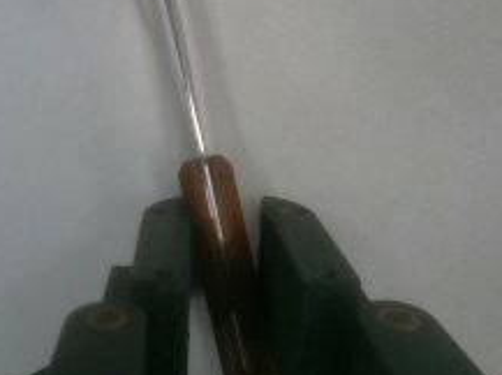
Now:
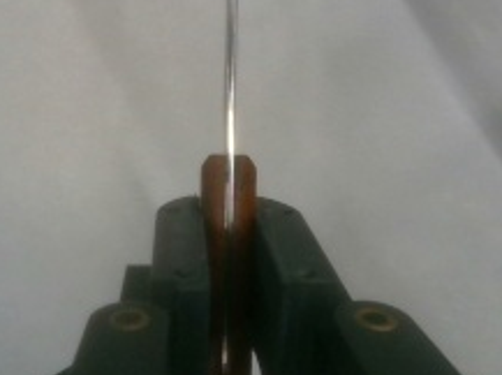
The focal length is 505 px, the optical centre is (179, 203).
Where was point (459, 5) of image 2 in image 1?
out of view
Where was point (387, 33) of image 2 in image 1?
out of view
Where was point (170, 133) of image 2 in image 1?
[406, 11]
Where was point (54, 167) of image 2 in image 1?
[232, 39]
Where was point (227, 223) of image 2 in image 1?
on the gripper
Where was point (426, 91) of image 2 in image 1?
out of view
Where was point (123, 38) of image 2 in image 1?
out of view
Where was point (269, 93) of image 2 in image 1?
out of view
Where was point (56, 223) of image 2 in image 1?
[226, 120]
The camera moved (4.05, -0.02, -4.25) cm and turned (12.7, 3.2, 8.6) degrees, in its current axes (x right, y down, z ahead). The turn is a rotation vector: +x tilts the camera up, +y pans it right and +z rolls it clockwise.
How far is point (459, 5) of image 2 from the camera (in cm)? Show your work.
Same point in image 1: out of view, so can't triangulate
Depth by eye ≈ 16.9 cm
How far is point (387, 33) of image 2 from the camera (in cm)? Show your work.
Same point in image 1: out of view, so can't triangulate
Depth by eye ≈ 16.7 cm
